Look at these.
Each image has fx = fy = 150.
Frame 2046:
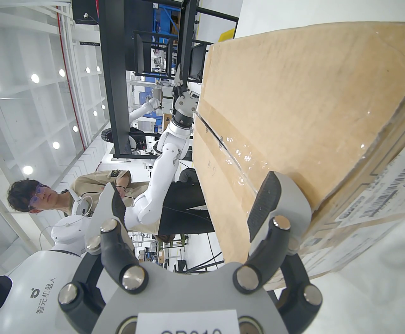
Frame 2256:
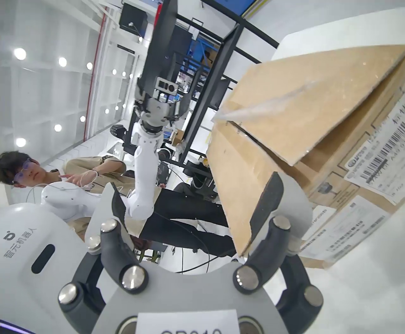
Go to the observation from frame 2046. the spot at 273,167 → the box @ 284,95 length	0.050 m
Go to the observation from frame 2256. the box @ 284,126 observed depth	0.160 m
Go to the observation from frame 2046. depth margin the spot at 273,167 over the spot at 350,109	0.048 m
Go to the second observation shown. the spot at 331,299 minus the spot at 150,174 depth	-0.341 m
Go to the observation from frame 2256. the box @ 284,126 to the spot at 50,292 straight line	0.506 m
